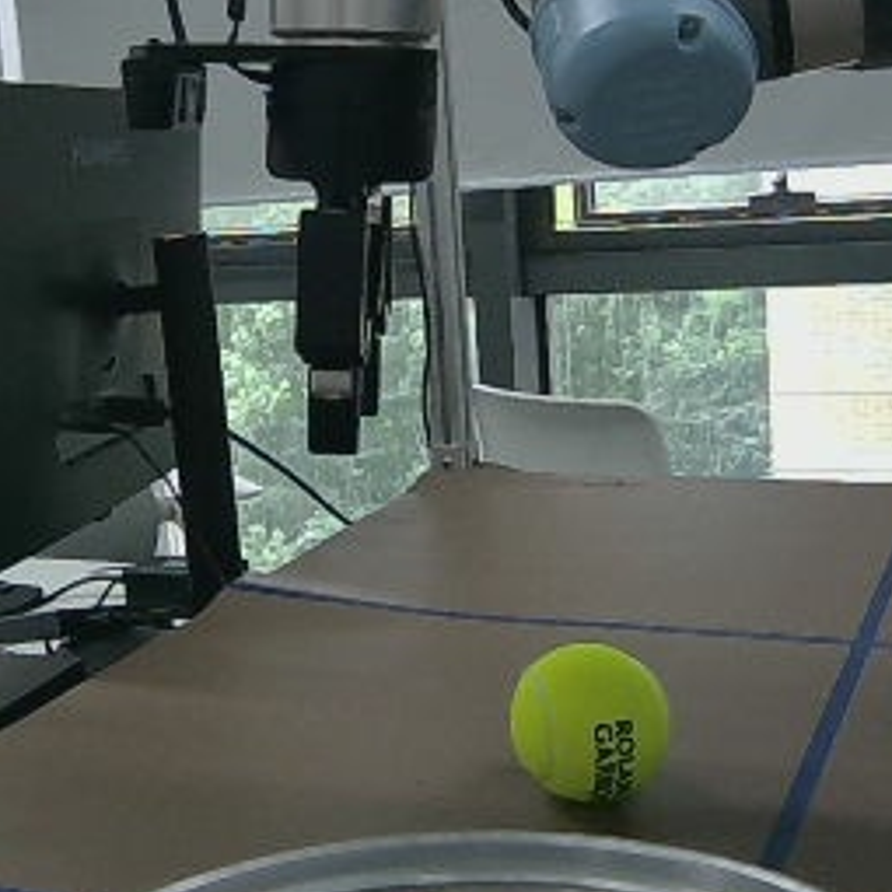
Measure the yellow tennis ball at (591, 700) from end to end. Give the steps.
Physical span: about 6.6 cm
Edges: (591, 645), (591, 802)
Apparent span = 802 - 645 = 157 px
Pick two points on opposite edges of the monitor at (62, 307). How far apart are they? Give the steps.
Physical span: about 31.3 cm
Edges: (58, 85), (68, 533)
Apparent span = sqrt((68 - 58)^2 + (533 - 85)^2) = 448 px
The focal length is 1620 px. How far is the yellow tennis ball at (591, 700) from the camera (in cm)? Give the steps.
Depth = focal length * physical span / apparent span = 1620 * 6.6 / 157 = 68.1 cm
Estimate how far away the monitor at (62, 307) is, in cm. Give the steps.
Depth = focal length * physical span / apparent span = 1620 * 31.3 / 448 = 113.2 cm
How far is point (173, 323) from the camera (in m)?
1.19
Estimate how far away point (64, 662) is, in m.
1.07
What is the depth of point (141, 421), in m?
1.23
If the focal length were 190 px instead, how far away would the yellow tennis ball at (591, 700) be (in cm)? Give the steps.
Depth = focal length * physical span / apparent span = 190 * 6.6 / 157 = 8.0 cm
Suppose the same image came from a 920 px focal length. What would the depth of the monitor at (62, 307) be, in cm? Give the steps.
Depth = focal length * physical span / apparent span = 920 * 31.3 / 448 = 64.3 cm
